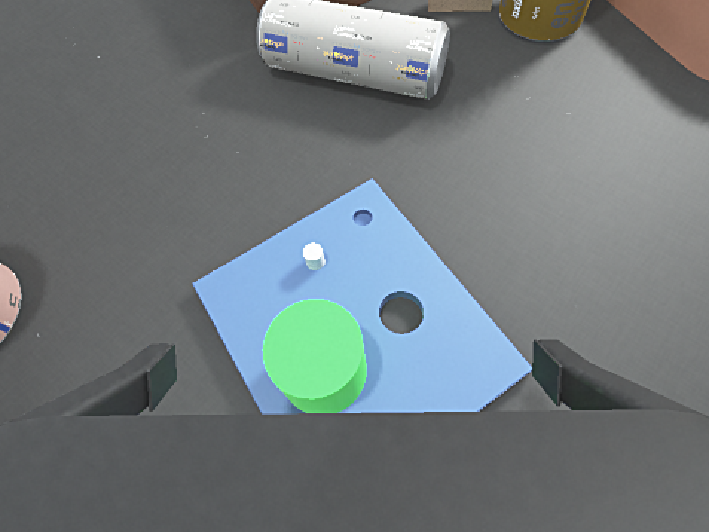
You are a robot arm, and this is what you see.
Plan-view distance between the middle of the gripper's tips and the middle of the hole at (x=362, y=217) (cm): 12.1
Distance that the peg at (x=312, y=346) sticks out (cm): 4.5
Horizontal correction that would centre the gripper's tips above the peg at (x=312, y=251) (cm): 9.6
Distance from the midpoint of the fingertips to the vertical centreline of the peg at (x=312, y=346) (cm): 3.5
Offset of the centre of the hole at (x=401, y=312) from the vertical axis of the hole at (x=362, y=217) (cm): 6.6
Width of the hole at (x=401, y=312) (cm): 2.5
